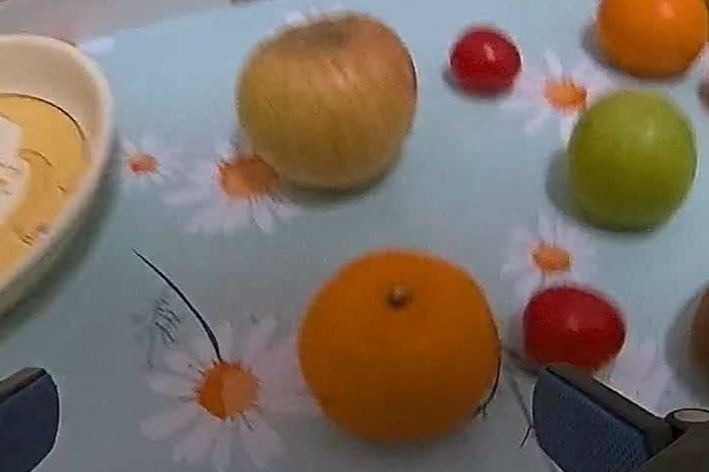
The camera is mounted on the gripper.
How far does the camera sit from the orange located at (396, 343) in inches?
8.2

Verify: width of the orange located at (396, 343) > 1 in? (yes/no)
yes

Report the depth value at the green apple located at (633, 147). I need it in inches.
10.0

